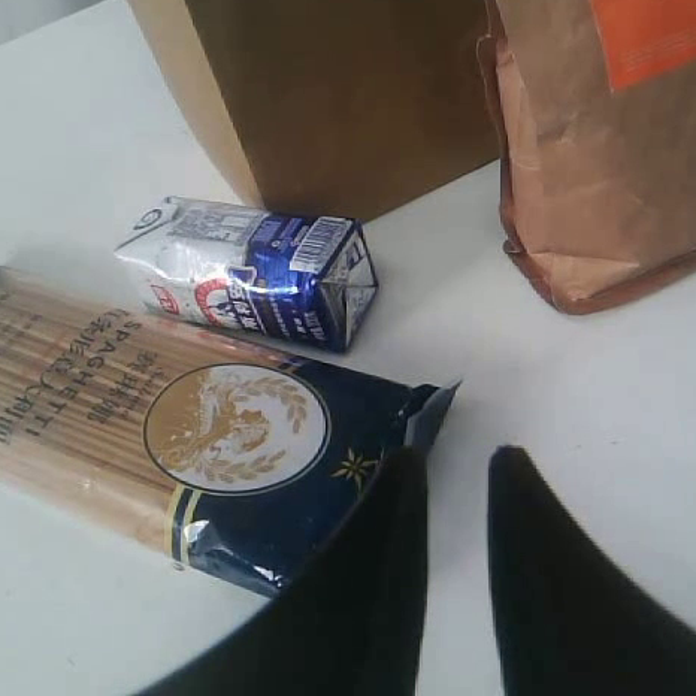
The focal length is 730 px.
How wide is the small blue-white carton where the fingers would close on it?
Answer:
Roughly 5.2 cm.
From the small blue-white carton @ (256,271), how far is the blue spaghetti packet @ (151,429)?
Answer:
Roughly 7.2 cm.
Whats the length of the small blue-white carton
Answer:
Roughly 10.9 cm.
